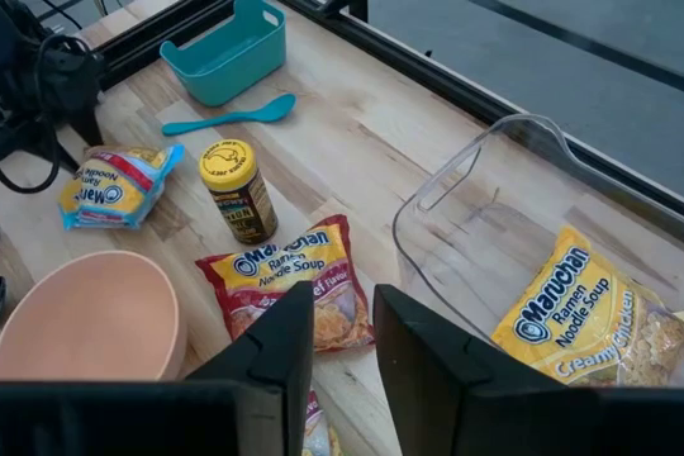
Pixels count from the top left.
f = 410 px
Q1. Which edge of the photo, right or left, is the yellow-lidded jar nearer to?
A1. Left

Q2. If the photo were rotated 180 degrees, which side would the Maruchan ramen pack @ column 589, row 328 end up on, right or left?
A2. Left

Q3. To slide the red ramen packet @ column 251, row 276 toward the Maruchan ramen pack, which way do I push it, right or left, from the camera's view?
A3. Right

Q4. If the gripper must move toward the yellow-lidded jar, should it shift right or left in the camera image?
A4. Left

